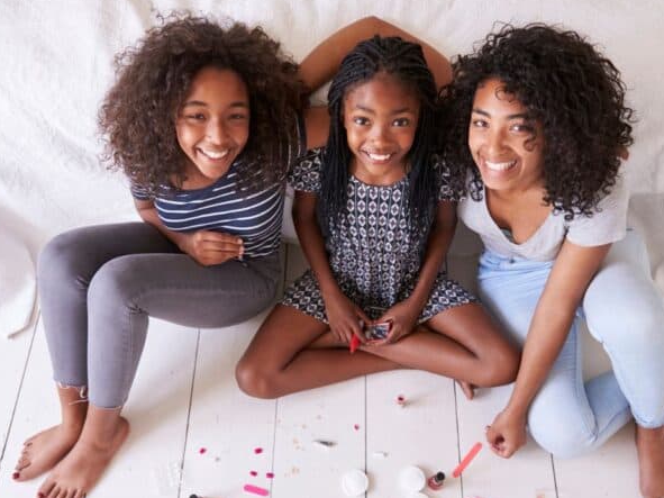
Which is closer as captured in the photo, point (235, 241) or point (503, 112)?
point (503, 112)

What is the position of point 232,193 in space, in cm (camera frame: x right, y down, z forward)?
(-16, -9, 128)

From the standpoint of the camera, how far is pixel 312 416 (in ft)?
4.60

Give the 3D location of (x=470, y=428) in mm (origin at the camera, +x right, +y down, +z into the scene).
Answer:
(240, 312, 1376)

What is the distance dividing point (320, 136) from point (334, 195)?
10 cm

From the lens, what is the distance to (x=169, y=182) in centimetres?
126

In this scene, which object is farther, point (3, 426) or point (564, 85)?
point (3, 426)

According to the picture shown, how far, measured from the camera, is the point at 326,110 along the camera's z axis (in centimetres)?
128

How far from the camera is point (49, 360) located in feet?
4.94

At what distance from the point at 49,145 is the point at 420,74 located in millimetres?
666

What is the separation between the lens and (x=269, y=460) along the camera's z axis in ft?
4.43

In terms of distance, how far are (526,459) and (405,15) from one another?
79 cm

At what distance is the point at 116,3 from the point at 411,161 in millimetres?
597

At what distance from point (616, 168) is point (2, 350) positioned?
1141mm

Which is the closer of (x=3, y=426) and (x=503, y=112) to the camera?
(x=503, y=112)

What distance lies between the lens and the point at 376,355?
1431 mm

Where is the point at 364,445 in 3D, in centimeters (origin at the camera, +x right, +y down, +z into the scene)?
(6, 34, 136)

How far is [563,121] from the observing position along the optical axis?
1.08 metres

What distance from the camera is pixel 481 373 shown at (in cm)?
135

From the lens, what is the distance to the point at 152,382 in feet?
4.82

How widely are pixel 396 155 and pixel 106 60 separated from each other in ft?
1.75
